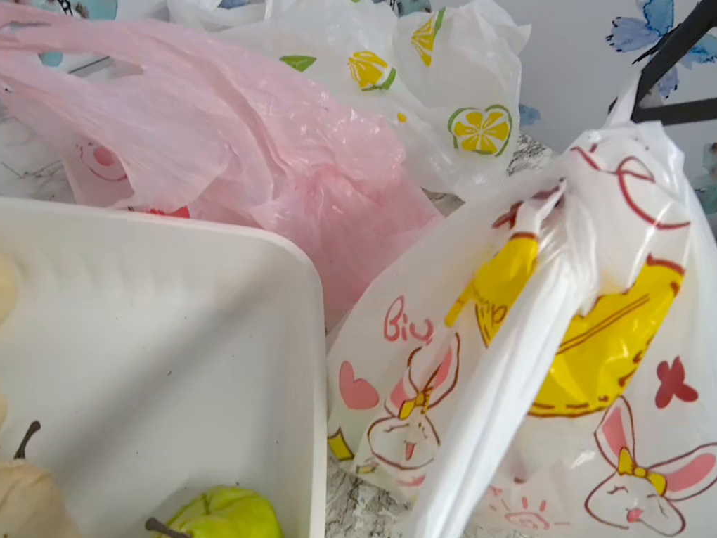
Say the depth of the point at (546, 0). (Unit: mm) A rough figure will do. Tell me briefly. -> 629 mm.
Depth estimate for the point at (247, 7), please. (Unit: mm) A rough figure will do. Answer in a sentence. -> The point at (247, 7) sits about 545 mm away.
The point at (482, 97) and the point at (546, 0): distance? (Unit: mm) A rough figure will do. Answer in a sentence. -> That's roughly 255 mm.
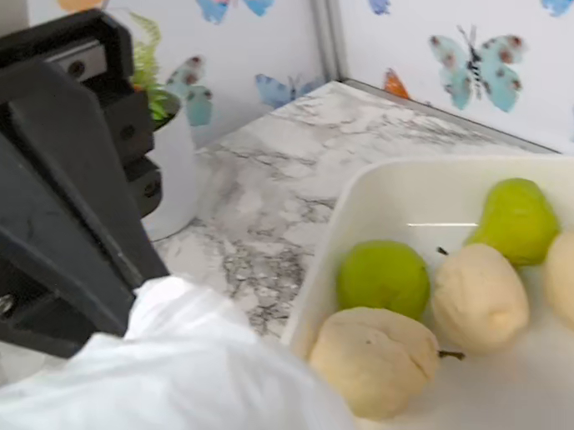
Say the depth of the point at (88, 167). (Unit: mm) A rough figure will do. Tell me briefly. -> 139 mm.
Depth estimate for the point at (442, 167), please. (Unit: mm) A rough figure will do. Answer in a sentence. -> The point at (442, 167) sits about 494 mm away.
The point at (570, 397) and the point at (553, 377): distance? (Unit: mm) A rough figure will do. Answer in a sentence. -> That's roughly 18 mm.
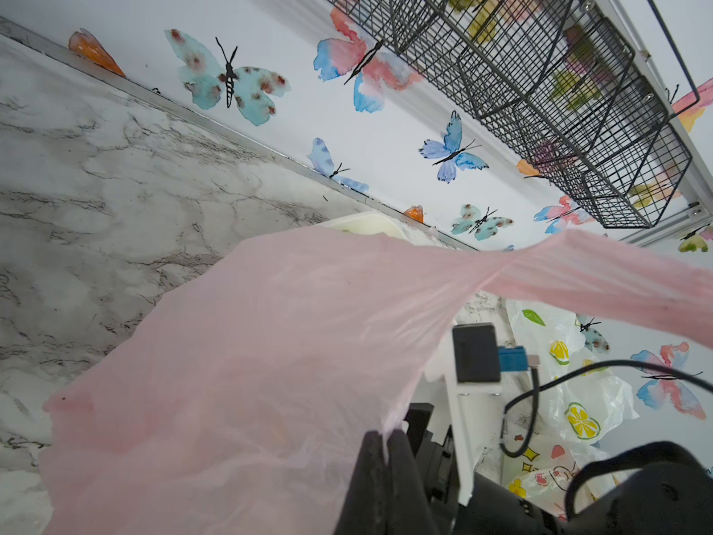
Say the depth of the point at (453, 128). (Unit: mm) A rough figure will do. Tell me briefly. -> 490 mm.
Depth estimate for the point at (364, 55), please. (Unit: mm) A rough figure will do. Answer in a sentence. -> The point at (364, 55) sits about 404 mm away.
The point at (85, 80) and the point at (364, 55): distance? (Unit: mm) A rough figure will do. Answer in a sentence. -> That's roughly 342 mm.
